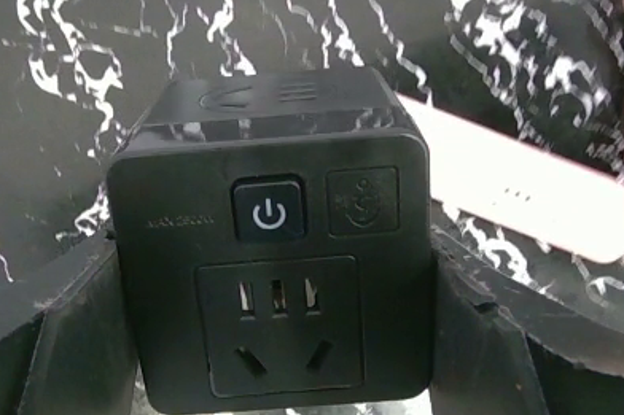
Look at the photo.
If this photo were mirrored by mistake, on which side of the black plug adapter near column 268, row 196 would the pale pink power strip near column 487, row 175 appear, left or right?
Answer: left
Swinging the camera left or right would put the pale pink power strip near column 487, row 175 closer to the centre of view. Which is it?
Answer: right
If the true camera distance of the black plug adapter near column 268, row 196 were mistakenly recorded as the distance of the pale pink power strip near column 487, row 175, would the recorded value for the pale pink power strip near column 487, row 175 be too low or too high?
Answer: too low
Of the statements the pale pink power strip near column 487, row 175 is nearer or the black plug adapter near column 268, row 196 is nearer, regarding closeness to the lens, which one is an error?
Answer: the pale pink power strip is nearer
